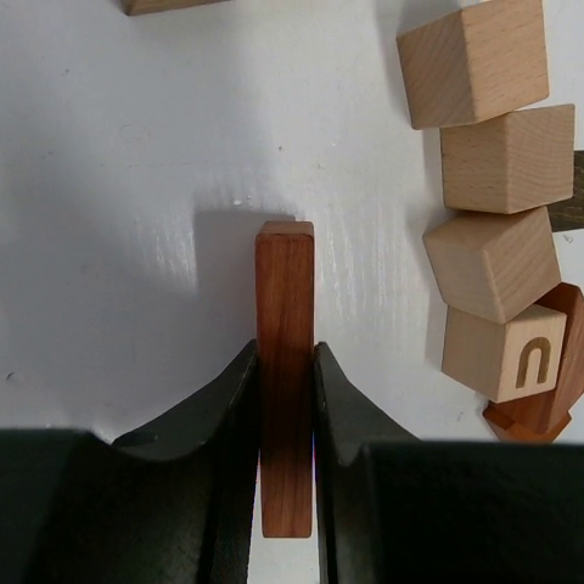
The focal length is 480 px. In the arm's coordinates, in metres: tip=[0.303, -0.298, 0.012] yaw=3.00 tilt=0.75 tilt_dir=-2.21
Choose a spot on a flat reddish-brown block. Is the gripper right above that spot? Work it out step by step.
Flat reddish-brown block: pixel (285, 304)
Where the gripper would land: (281, 345)
Gap right in the image: about -0.009 m
Gap up in the image: about 0.021 m
Image right, in the arm's axes = (cos(yaw), sin(yaw)) = (cos(3.00), sin(3.00)) = (-0.990, 0.141)
Image up, in the arm's axes = (-sin(yaw), cos(yaw)) = (-0.141, -0.990)
Move = gap right * image right + gap up * image up = -0.009 * (-0.990, 0.141) + 0.021 * (-0.141, -0.990) = (0.006, -0.022) m
New position = tip + move = (0.303, -0.298) + (0.006, -0.022) = (0.309, -0.320) m
Length of the move = sqrt(0.006^2 + (-0.022)^2) = 0.023 m
Lined up (within 0.02 m)? 0.023 >= 0.02, so no
